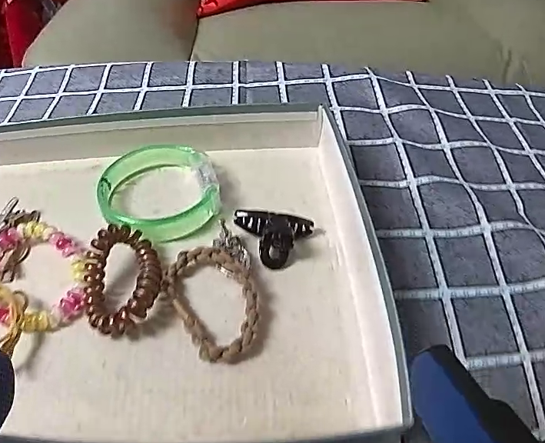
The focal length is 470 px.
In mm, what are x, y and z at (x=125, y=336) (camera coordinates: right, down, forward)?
(-69, 55, 214)

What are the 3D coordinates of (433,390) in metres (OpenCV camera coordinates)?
(0.037, 0.038, 0.098)

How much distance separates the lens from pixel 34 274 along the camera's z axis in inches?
9.28

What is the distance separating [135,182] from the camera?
0.291m

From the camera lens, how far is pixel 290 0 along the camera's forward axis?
0.750m

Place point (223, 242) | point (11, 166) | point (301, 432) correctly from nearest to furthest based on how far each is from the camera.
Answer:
point (301, 432)
point (223, 242)
point (11, 166)

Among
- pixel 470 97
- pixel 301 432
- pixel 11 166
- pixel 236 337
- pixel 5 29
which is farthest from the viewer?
pixel 5 29

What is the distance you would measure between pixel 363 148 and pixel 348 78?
0.303 feet

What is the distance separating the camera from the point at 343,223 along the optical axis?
263 millimetres

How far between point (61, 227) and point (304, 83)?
0.231 m

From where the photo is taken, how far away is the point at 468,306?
0.236 meters

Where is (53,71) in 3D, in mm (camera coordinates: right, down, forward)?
(-207, -145, 402)

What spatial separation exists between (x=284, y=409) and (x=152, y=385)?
2.34 inches

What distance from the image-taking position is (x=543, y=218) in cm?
28.4

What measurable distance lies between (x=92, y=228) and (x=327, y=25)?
554mm

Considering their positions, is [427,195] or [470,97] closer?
[427,195]

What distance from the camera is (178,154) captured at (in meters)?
0.295

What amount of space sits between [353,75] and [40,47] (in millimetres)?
474

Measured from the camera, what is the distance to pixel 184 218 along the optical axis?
0.250 m

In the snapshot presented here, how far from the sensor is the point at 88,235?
0.843 ft

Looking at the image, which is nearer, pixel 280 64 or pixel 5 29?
pixel 280 64

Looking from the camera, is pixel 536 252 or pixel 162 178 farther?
pixel 162 178

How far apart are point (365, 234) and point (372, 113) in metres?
0.157
